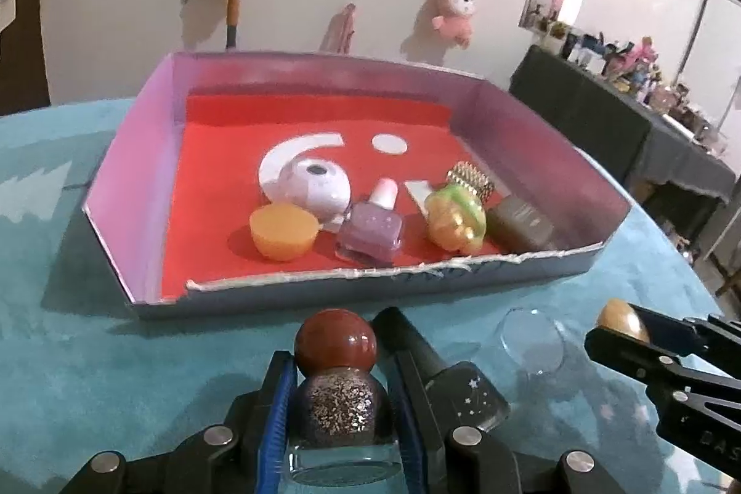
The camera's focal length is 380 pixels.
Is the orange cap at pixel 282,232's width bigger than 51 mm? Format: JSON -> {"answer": false}
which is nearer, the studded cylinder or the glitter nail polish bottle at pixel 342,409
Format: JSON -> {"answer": "glitter nail polish bottle"}
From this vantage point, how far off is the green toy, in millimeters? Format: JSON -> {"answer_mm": 210}
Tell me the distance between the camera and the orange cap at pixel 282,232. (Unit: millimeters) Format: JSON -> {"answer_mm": 195}
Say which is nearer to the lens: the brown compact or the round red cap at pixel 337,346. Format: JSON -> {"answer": "round red cap"}
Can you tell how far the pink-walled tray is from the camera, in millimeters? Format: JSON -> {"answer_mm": 154}
